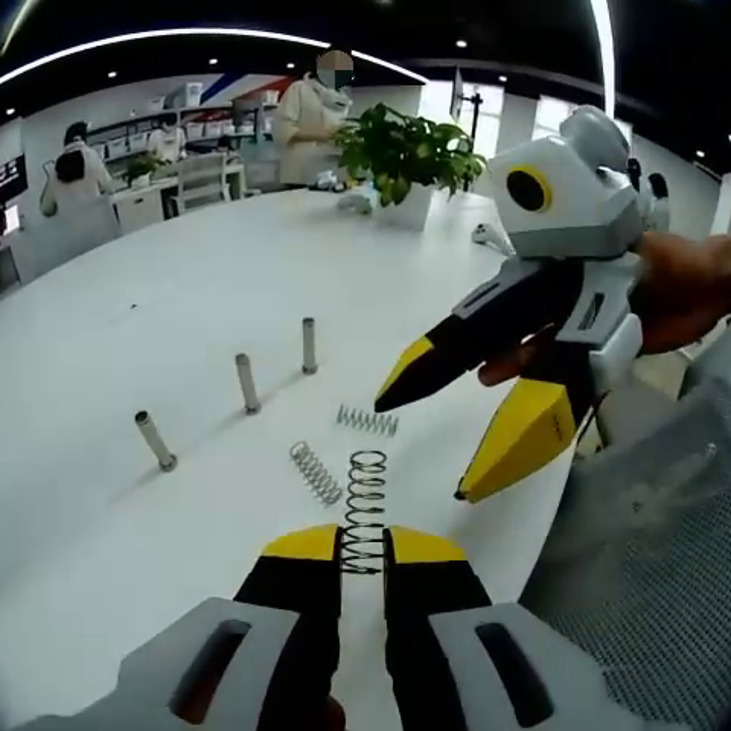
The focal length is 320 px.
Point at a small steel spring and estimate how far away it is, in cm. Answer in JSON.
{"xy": [361, 419], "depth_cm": 28.0}
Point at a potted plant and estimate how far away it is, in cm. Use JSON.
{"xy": [411, 156], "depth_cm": 60.8}
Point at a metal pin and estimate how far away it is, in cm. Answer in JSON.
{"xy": [168, 460], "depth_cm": 21.3}
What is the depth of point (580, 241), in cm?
12.0
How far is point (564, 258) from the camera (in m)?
0.14
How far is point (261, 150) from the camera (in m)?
1.91
